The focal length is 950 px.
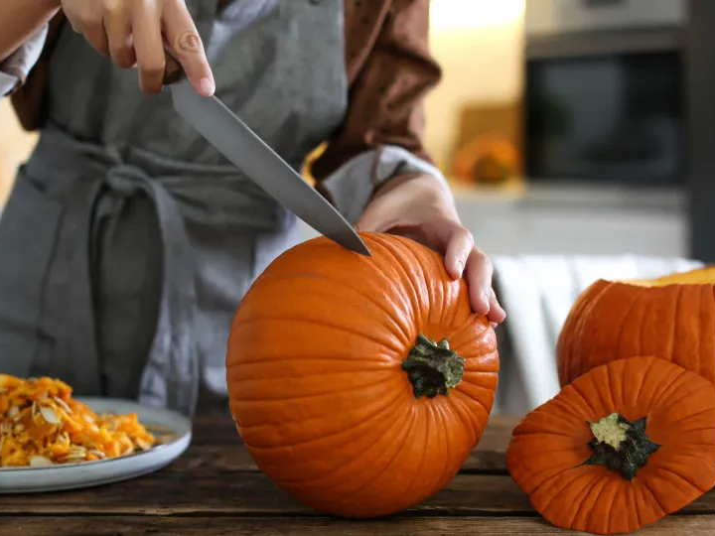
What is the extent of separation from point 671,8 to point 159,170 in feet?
7.32

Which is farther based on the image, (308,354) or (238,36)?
(238,36)

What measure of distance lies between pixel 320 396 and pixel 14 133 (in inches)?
142

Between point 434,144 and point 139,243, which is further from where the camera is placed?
point 434,144

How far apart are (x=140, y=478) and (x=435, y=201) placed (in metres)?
0.38

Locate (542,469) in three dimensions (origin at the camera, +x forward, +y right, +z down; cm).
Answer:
(72, 14, 15)

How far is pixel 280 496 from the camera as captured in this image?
2.53 feet

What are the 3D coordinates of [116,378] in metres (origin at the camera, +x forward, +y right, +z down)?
(1.19, -0.30, 0.14)

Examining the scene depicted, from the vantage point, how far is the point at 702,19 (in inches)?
112

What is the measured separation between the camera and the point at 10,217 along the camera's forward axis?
1229 millimetres

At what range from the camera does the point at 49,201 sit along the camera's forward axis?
119cm

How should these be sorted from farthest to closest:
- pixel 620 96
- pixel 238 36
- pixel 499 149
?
pixel 499 149 → pixel 620 96 → pixel 238 36

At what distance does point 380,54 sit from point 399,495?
0.64m

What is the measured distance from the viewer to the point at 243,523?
2.31 feet

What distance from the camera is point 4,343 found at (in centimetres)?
120

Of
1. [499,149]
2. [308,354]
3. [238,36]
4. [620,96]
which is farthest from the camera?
[499,149]

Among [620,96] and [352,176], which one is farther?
[620,96]

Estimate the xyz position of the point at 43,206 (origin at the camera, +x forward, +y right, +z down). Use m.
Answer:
(1.19, -0.40, -0.08)

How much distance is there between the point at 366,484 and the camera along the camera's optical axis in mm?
688

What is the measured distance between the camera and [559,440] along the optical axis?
728 millimetres

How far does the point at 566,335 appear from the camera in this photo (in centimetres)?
89

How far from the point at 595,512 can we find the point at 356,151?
609 mm

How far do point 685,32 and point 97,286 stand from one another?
225 cm
